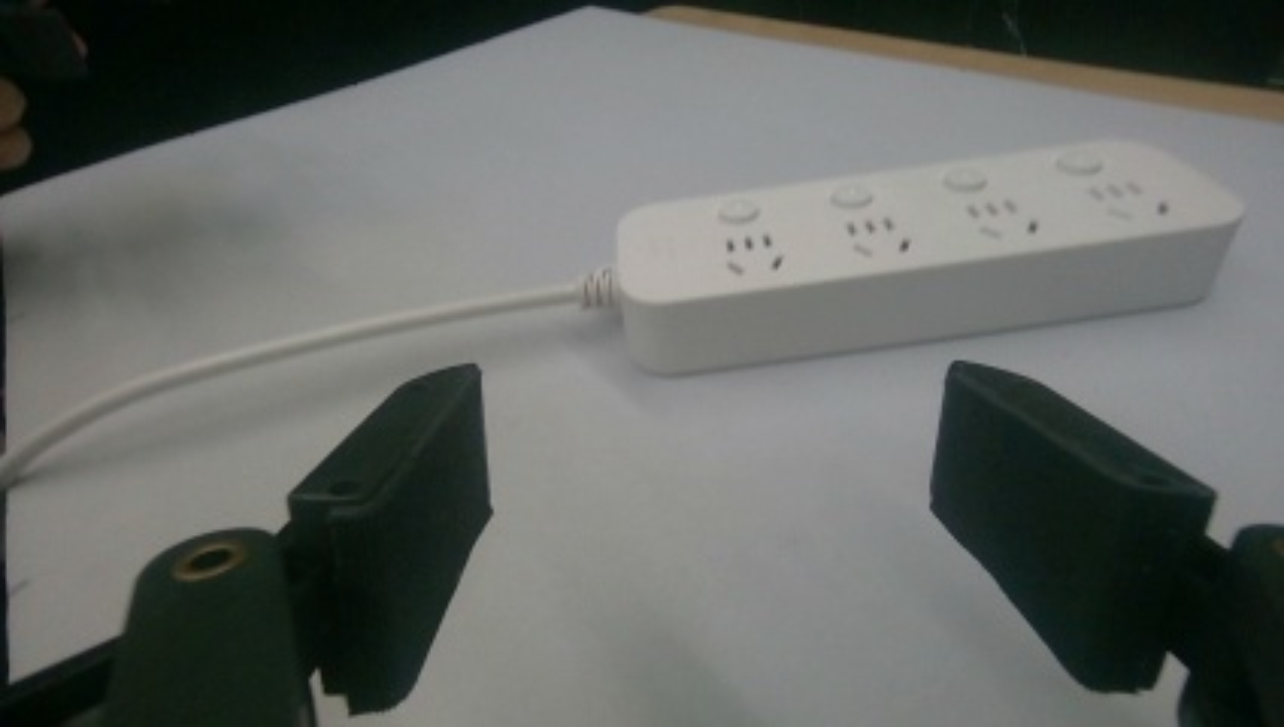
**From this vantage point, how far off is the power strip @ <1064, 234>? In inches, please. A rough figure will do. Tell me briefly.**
The camera sees the power strip @ <1064, 234> at a depth of 8 inches.

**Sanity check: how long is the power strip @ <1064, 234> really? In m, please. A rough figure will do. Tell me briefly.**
In real life, the power strip @ <1064, 234> is about 0.20 metres long.

